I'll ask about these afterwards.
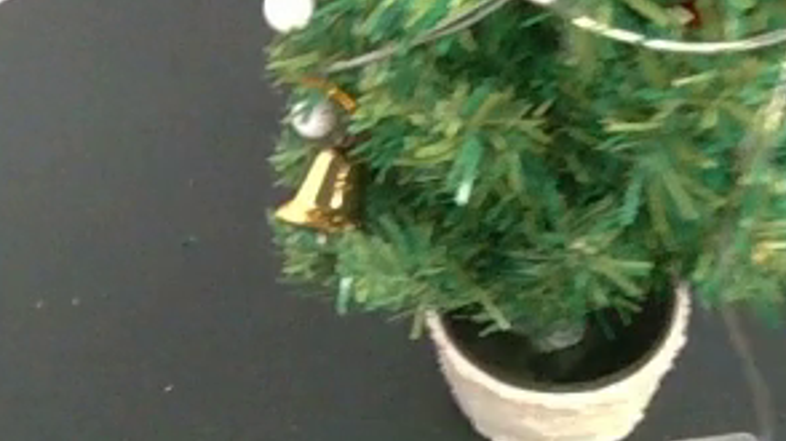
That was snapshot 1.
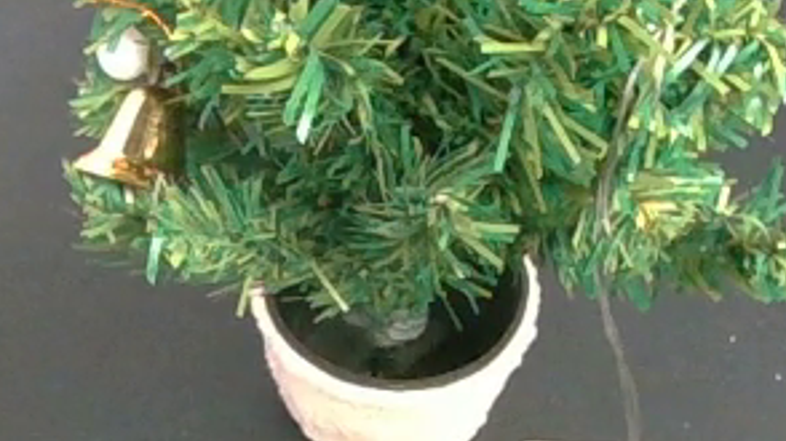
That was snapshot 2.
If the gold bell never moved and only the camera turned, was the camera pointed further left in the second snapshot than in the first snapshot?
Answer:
no
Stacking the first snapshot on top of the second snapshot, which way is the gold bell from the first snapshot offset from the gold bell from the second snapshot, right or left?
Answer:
right
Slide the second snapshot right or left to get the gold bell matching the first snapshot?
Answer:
right
